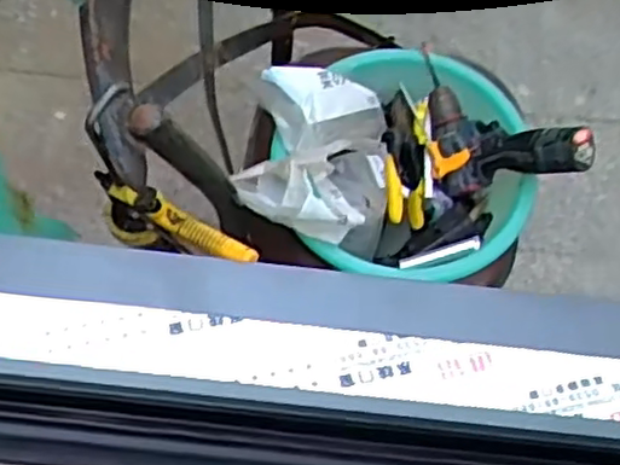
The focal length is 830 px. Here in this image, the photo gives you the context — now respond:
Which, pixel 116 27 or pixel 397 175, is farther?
pixel 397 175

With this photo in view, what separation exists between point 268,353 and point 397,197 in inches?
29.21

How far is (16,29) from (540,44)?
1125mm

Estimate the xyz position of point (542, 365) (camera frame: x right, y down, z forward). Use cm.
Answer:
(8.4, 4.8, 30.0)

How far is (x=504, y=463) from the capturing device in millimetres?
341

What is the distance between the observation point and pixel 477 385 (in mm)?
295

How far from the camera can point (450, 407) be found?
0.991 ft

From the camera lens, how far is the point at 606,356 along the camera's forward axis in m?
0.303

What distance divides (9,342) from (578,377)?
203mm

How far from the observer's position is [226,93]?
1680 millimetres

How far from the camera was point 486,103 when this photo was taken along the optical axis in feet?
3.526

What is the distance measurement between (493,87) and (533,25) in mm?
812

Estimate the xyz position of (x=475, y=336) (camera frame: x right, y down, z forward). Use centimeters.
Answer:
(6.0, 3.8, 30.0)

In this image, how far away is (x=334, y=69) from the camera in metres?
1.035

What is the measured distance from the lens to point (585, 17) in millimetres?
1785

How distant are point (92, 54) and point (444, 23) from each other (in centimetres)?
126.2

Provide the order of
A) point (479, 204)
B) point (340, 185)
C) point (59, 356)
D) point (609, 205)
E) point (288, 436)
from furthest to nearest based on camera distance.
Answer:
point (609, 205), point (479, 204), point (340, 185), point (288, 436), point (59, 356)

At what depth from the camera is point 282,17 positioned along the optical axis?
1127mm

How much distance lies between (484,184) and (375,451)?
2.472 feet

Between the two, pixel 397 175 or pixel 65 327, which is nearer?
pixel 65 327

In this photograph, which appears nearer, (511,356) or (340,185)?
(511,356)

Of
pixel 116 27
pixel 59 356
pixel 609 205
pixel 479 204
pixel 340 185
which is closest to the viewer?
pixel 59 356

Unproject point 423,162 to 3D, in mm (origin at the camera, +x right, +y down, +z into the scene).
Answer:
(145, -89, 1062)
